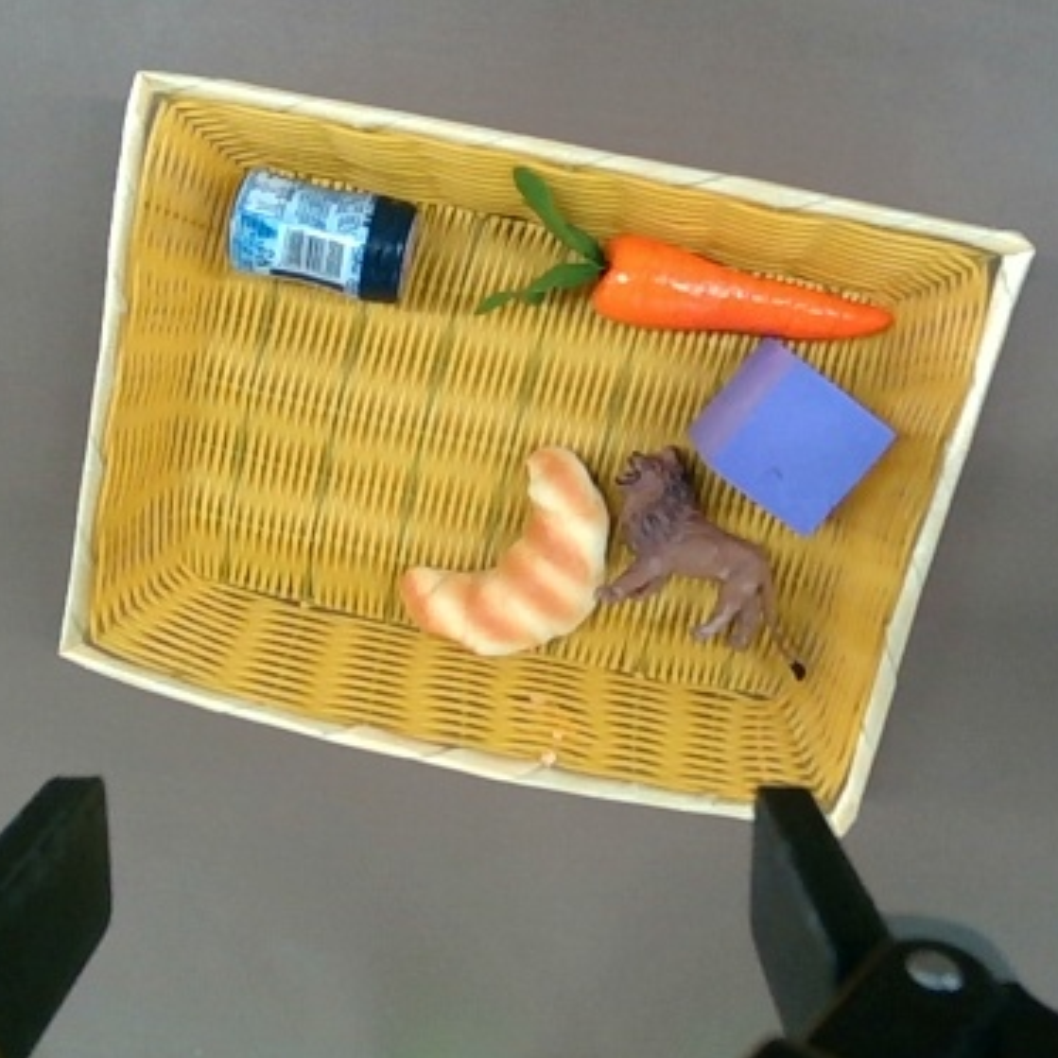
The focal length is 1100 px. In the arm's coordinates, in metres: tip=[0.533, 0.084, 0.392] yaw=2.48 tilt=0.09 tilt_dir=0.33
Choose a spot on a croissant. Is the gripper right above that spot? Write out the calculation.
Croissant: pixel (511, 605)
Spot straight below the gripper: (519, 400)
Error right in the image: about -0.002 m
Error up in the image: about -0.079 m
Image right, in the arm's axes = (cos(yaw), sin(yaw)) = (cos(2.48), sin(2.48)) = (-0.789, 0.614)
Image up, in the arm's axes = (-sin(yaw), cos(yaw)) = (-0.614, -0.789)
Move = error right * image right + error up * image up = -0.002 * (-0.789, 0.614) + (-0.079) * (-0.614, -0.789) = (0.050, 0.061) m
Goal = tip + move = (0.533, 0.084) + (0.050, 0.061) = (0.583, 0.145) m
Length of the move = sqrt(0.050^2 + 0.061^2) = 0.079 m
Lined up (within 0.02 m)? 0.079 >= 0.02, so no
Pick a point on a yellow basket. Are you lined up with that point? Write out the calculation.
Yellow basket: pixel (296, 441)
Spot straight below the gripper: (519, 400)
Error right in the image: about -0.101 m
Error up in the image: about -0.017 m
Image right, in the arm's axes = (cos(yaw), sin(yaw)) = (cos(2.48), sin(2.48)) = (-0.789, 0.614)
Image up, in the arm's axes = (-sin(yaw), cos(yaw)) = (-0.614, -0.789)
Move = error right * image right + error up * image up = -0.101 * (-0.789, 0.614) + (-0.017) * (-0.614, -0.789) = (0.090, -0.049) m
Goal = tip + move = (0.533, 0.084) + (0.090, -0.049) = (0.623, 0.035) m
Length of the move = sqrt(0.090^2 + (-0.049)^2) = 0.102 m
Lined up (within 0.02 m)? 0.102 >= 0.02, so no
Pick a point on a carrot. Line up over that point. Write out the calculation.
Carrot: pixel (650, 285)
Spot straight below the gripper: (519, 400)
Error right in the image: about 0.054 m
Error up in the image: about 0.054 m
Image right, in the arm's axes = (cos(yaw), sin(yaw)) = (cos(2.48), sin(2.48)) = (-0.789, 0.614)
Image up, in the arm's axes = (-sin(yaw), cos(yaw)) = (-0.614, -0.789)
Move = error right * image right + error up * image up = 0.054 * (-0.789, 0.614) + 0.054 * (-0.614, -0.789) = (-0.076, -0.009) m
Goal = tip + move = (0.533, 0.084) + (-0.076, -0.009) = (0.457, 0.075) m
Length of the move = sqrt((-0.076)^2 + (-0.009)^2) = 0.077 m
Lined up to begin with (within 0.02 m)? 0.077 >= 0.02, so no
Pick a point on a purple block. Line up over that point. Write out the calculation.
Purple block: pixel (781, 432)
Spot straight below the gripper: (519, 400)
Error right in the image: about 0.105 m
Error up in the image: about -0.003 m
Image right, in the arm's axes = (cos(yaw), sin(yaw)) = (cos(2.48), sin(2.48)) = (-0.789, 0.614)
Image up, in the arm's axes = (-sin(yaw), cos(yaw)) = (-0.614, -0.789)
Move = error right * image right + error up * image up = 0.105 * (-0.789, 0.614) + (-0.003) * (-0.614, -0.789) = (-0.081, 0.067) m
Goal = tip + move = (0.533, 0.084) + (-0.081, 0.067) = (0.452, 0.151) m
Length of the move = sqrt((-0.081)^2 + 0.067^2) = 0.105 m
Lined up to begin with (within 0.02 m)? 0.105 >= 0.02, so no
